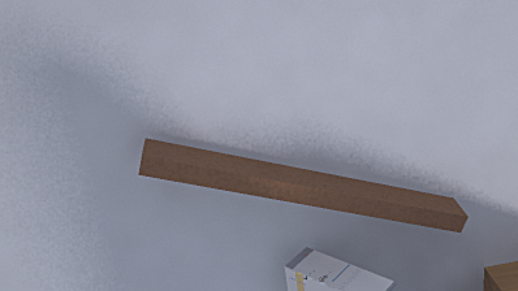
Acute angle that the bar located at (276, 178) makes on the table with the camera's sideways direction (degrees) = 15°
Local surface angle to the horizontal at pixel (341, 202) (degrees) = 0°
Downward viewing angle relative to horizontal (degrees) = 64°
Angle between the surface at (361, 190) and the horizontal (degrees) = 89°
